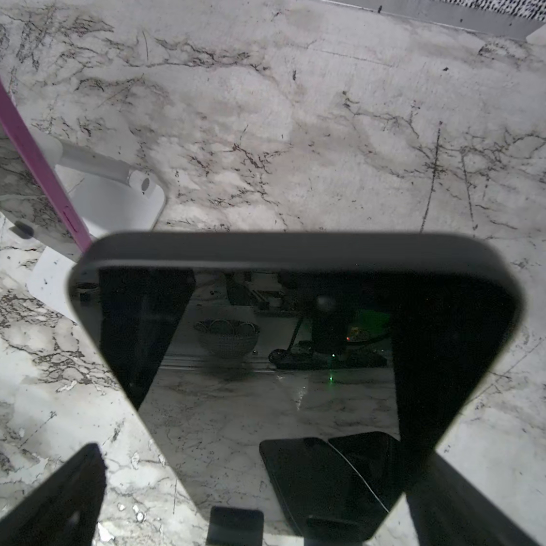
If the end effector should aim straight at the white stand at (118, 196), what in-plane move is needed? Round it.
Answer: 4 inches left, 1 inch up
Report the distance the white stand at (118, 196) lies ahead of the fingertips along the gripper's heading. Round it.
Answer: 7 inches
